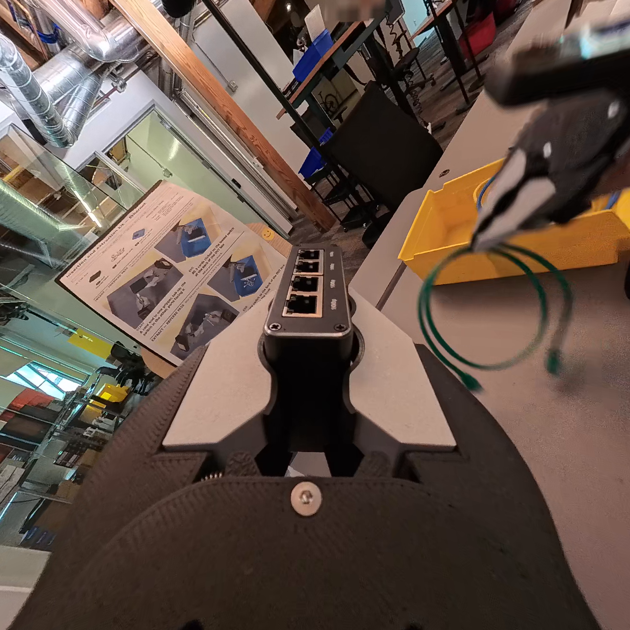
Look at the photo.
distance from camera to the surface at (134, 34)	233.8 centimetres
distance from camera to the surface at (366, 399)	7.4 centimetres
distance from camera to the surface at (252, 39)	446.4 centimetres
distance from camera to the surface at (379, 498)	5.0 centimetres
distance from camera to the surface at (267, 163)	284.0 centimetres
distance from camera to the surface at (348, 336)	9.0 centimetres
